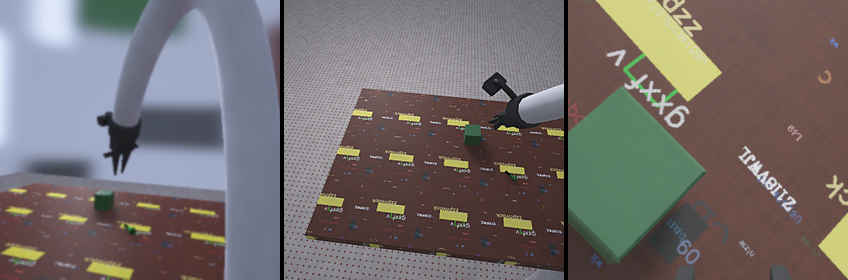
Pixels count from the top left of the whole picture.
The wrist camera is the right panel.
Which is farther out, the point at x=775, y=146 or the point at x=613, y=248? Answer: point at x=775, y=146
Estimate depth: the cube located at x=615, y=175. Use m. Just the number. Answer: 0.192
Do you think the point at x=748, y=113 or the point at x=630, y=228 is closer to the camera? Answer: point at x=630, y=228
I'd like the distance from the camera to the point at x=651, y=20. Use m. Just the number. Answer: 0.258
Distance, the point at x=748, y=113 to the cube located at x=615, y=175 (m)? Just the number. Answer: 0.088
